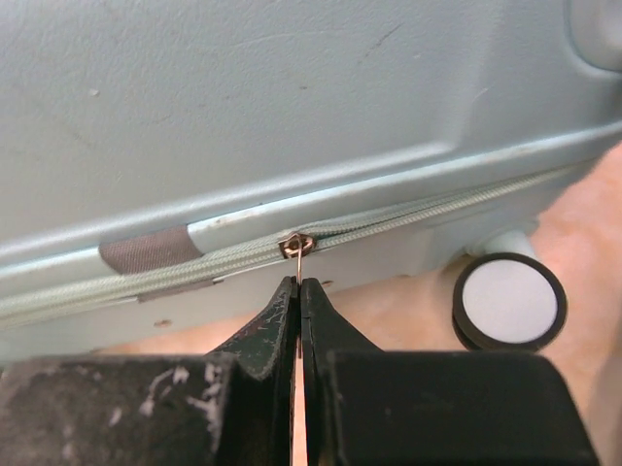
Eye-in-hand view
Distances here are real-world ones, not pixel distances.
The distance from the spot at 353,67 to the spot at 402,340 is 18.6 cm.
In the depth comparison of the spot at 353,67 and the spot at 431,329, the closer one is the spot at 353,67.
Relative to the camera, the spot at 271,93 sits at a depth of 10.5 cm.
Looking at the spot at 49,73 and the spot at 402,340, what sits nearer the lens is the spot at 49,73.
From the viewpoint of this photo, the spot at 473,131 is 12.1 cm away.
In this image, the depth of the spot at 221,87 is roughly 10.3 cm.
